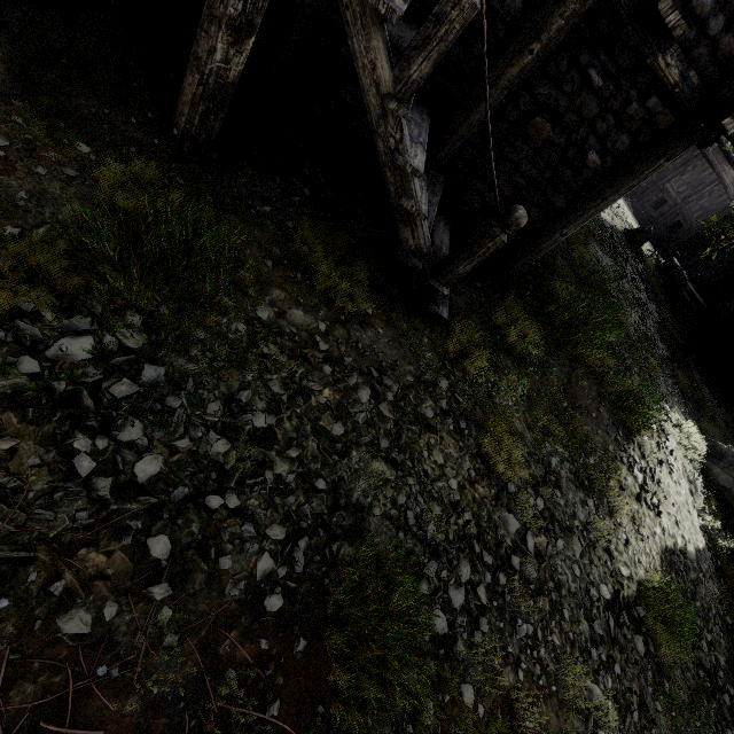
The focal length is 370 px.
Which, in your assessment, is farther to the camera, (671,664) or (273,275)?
(671,664)

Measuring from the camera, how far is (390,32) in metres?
4.17

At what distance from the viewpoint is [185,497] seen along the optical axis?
2641mm

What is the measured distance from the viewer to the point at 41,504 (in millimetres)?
2178

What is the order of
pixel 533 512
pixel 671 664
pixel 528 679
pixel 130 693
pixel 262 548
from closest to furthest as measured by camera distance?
pixel 130 693, pixel 262 548, pixel 528 679, pixel 533 512, pixel 671 664

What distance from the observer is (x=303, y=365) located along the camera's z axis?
3.80 m

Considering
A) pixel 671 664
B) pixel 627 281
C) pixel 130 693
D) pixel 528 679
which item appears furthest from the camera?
pixel 627 281

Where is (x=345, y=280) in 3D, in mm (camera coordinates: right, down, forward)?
(-257, -1051, 4453)

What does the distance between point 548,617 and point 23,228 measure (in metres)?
6.42

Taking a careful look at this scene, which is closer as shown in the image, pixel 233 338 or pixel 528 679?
pixel 233 338

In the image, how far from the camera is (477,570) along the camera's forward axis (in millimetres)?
3965

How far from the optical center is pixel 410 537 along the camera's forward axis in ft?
12.0

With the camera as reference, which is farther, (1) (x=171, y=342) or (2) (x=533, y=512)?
(2) (x=533, y=512)

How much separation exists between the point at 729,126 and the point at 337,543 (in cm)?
665

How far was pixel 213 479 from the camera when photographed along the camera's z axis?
281 cm

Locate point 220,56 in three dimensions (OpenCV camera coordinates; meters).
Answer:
(-1.37, -2.90, 3.43)

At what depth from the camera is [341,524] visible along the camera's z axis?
3.28 metres

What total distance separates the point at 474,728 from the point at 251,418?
10.7 ft

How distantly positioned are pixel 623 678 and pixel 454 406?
4.03 metres

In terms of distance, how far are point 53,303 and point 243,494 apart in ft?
6.52

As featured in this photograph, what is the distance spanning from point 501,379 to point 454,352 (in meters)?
1.17

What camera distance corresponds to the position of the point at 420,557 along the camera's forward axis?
356cm

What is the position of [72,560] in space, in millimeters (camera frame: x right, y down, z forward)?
(-1733, 1138, 2162)
